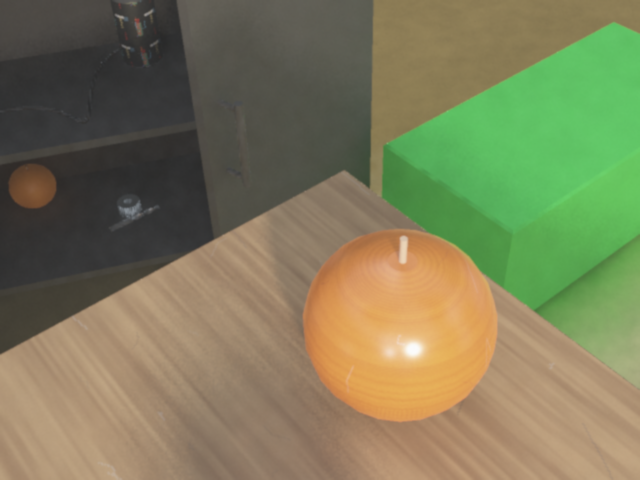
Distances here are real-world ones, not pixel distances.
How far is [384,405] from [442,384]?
2.1cm

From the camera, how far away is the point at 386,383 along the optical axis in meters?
0.28

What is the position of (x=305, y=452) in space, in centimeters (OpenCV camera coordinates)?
(-0.5, 7.6, 30.3)

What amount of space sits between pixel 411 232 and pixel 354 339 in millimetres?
47

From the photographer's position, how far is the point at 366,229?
38.6 cm

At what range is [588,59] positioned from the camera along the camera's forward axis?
1.45 metres

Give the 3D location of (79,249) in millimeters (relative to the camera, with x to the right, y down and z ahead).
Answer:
(-411, 16, 1448)

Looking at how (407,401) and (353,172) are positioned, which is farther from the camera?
(353,172)

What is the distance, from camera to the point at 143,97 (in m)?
1.32

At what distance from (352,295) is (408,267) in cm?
2.1

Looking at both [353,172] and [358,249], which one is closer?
[358,249]

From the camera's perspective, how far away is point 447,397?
0.926ft

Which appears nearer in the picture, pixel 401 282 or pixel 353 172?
pixel 401 282

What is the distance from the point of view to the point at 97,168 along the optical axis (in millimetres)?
1598

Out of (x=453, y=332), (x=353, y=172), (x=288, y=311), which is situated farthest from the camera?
(x=353, y=172)

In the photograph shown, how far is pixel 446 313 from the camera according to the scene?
273mm

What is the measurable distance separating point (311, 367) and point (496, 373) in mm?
71

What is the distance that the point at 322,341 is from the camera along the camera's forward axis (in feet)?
0.93

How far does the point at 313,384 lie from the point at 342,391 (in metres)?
0.04

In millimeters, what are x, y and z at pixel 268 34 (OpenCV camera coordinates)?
(-62, -248, 1023)

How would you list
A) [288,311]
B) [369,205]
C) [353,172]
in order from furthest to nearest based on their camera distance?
1. [353,172]
2. [369,205]
3. [288,311]

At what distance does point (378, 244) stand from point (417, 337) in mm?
37

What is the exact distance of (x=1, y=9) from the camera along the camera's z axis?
1347 millimetres
